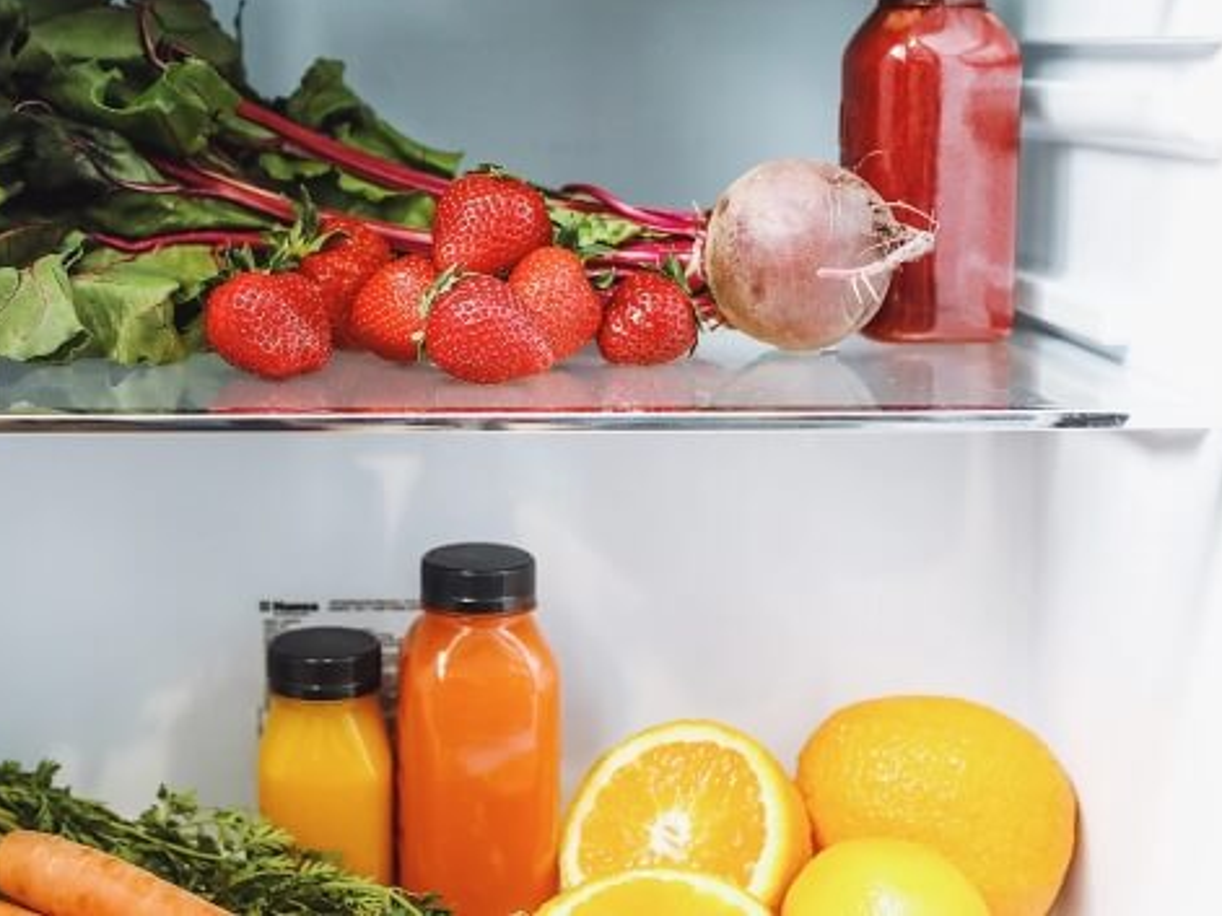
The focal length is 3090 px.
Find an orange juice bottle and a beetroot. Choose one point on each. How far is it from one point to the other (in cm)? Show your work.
Orange juice bottle: at (328, 748), depth ~ 105.4 cm
Beetroot: at (802, 253), depth ~ 96.7 cm
Offset in the image plane ~ 22.5 cm
Depth offset = 105.4 - 96.7 = 8.7 cm
Straight-line distance = sqrt(offset in the image plane**2 + depth offset**2) = sqrt(22.5**2 + 8.7**2) = 24.1 cm
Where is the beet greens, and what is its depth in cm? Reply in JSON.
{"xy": [97, 175], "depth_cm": 104.1}
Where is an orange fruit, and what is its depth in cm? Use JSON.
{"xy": [688, 810], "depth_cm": 105.6}
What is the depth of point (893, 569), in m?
1.12
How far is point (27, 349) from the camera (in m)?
0.96
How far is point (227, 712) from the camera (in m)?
1.13
